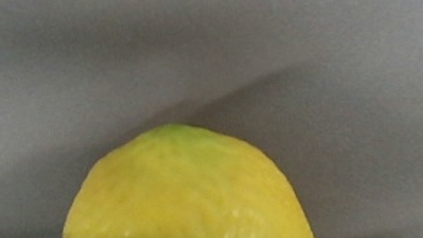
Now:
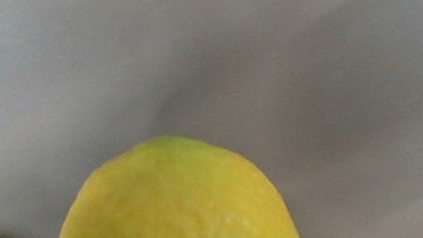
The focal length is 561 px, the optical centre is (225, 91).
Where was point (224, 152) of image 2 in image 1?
moved
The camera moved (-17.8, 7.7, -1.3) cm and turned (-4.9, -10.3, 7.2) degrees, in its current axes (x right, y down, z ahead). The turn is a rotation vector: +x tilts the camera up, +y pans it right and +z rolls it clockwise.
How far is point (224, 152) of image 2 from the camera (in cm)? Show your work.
Same point in image 1: it moved, so can't triangulate
Estimated depth ≈ 15.4 cm
